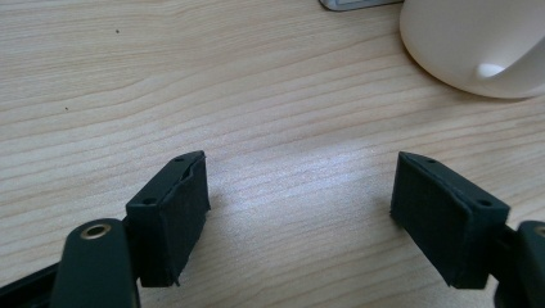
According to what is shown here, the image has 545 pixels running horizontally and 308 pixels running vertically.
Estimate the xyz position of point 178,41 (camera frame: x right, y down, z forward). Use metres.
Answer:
(-0.050, -0.061, 0.150)

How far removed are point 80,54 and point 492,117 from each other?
0.21m

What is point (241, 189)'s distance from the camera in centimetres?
10.9

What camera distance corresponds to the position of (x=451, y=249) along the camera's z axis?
0.216ft

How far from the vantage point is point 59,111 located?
12.7 centimetres

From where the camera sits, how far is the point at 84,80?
13.6cm

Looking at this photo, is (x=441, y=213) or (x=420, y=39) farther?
(x=420, y=39)

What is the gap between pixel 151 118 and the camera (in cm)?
12.5

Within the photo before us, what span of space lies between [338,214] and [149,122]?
0.09m

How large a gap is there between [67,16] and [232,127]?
128 millimetres

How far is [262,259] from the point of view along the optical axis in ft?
0.32

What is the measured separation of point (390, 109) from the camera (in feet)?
0.42

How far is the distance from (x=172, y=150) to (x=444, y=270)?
0.10 metres

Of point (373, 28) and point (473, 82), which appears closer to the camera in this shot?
point (473, 82)

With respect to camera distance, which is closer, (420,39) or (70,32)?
(420,39)

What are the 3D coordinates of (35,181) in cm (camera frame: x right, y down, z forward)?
(-9.4, 1.1, 11.0)

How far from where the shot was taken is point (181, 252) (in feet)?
0.23

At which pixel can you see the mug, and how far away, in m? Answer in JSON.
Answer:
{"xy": [474, 44], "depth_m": 0.110}
